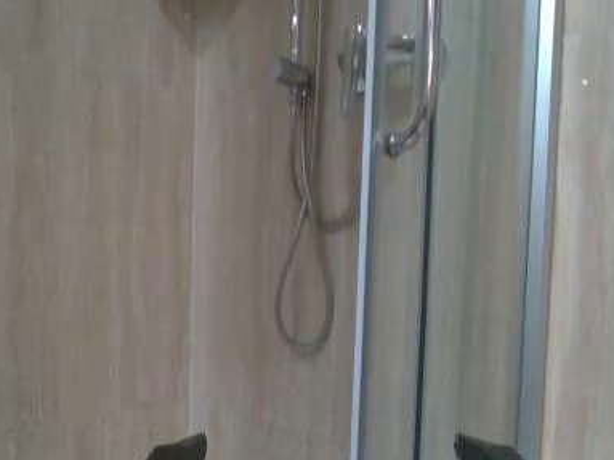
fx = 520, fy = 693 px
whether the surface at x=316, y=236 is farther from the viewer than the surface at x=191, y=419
No.
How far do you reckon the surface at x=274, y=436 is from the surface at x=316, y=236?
14.2 inches.
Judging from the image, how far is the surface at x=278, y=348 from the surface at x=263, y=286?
4.5 inches.
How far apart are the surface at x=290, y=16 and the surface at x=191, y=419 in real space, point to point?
31.1 inches.
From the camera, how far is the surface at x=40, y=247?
42.8 inches.
